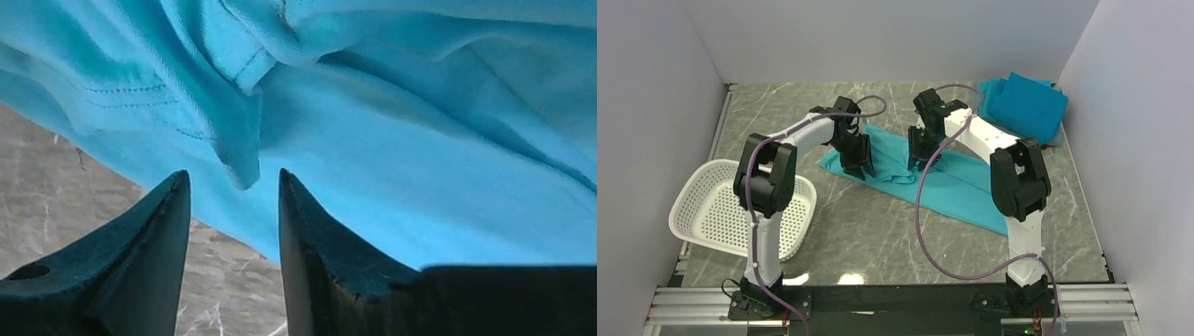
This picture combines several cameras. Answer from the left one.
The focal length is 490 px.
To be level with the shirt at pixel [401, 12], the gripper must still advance 3.1 centimetres.
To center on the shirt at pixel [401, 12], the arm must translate right.
